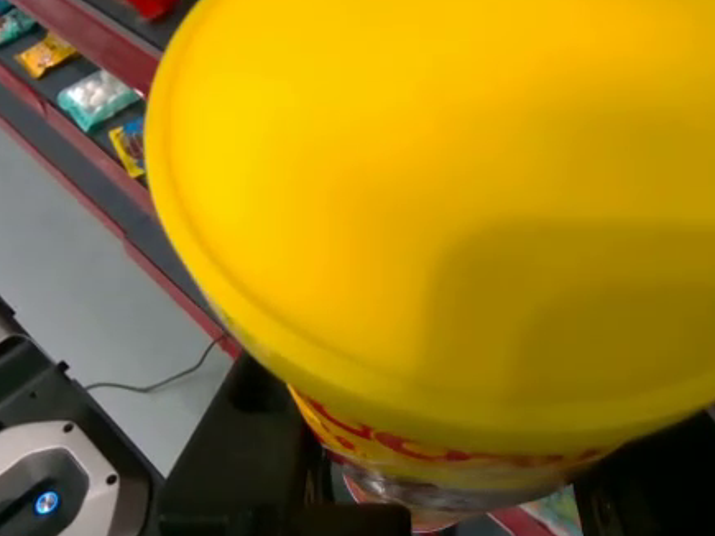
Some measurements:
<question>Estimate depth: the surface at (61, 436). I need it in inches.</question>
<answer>16.4</answer>
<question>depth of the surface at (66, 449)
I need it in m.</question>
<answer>0.410</answer>
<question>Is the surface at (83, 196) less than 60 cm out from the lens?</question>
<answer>no</answer>
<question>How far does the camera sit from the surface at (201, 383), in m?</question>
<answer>1.267</answer>
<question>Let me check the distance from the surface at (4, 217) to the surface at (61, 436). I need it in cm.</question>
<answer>143.4</answer>
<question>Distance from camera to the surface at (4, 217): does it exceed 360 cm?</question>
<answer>no</answer>
